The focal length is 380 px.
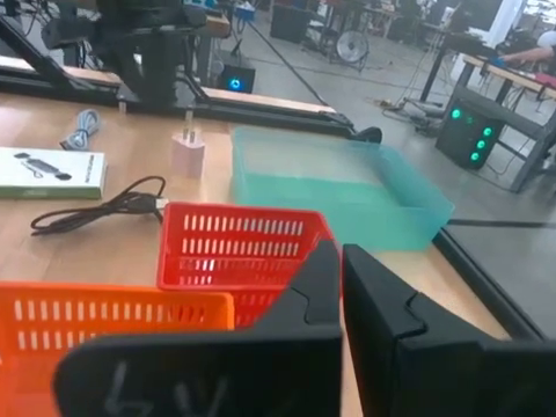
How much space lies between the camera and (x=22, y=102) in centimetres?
59.9

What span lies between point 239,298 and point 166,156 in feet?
1.06

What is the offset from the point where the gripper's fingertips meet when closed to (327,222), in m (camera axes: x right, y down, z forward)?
(0.030, -0.005, 0.259)

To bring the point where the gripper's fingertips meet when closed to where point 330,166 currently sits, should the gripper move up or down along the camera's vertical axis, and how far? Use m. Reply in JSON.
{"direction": "up", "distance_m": 0.084}

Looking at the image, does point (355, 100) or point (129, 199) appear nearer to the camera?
point (129, 199)

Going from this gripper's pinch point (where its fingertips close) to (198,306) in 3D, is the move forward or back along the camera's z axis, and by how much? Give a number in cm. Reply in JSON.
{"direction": "forward", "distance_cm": 16.0}

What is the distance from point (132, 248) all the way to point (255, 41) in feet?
14.54

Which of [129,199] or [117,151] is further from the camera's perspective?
[117,151]

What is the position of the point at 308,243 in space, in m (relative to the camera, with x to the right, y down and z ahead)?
(0.032, 0.036, 0.380)

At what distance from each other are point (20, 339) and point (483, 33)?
14.329 ft

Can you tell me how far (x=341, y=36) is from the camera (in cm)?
438.8

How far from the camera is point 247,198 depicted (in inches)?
15.73

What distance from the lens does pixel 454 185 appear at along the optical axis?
3108 mm

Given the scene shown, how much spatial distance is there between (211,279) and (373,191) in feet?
1.05

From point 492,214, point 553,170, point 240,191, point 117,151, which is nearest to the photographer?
point 240,191

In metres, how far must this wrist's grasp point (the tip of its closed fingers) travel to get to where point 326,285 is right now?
0.03

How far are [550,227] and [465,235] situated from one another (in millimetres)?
992

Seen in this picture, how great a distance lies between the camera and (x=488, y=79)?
151.69 inches

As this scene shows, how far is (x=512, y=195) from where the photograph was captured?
10.577 ft

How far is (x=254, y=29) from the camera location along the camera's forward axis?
14.343 feet

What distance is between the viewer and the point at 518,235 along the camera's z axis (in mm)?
2621

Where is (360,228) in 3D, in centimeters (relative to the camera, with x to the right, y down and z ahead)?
(9.5, 2.3, 42.1)

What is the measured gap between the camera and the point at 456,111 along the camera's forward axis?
12.006ft

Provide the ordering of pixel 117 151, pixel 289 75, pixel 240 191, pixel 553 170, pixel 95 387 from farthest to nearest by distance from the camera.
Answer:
pixel 289 75, pixel 553 170, pixel 117 151, pixel 240 191, pixel 95 387

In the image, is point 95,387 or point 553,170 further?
point 553,170

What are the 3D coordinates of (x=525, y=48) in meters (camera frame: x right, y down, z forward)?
(2.311, -1.501, 3.303)

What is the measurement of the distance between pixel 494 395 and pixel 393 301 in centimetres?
3.4
